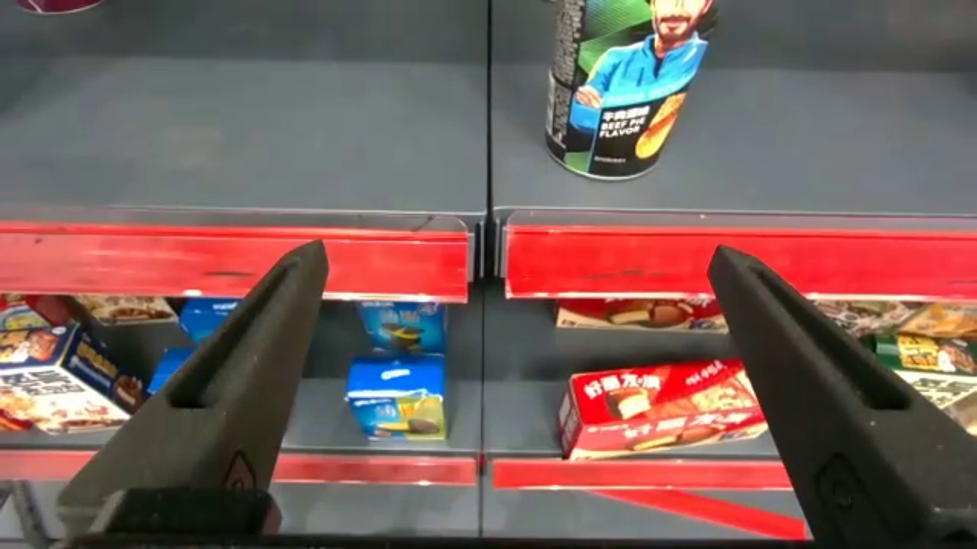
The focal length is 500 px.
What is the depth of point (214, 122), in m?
0.297
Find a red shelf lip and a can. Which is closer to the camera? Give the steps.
Red shelf lip: pixel (66, 258), depth ≈ 25.6 cm
Can: pixel (632, 43), depth ≈ 22.1 cm
Comparison: 22.1 < 25.6
Closer: can
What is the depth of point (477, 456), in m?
0.568
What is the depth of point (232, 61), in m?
0.334
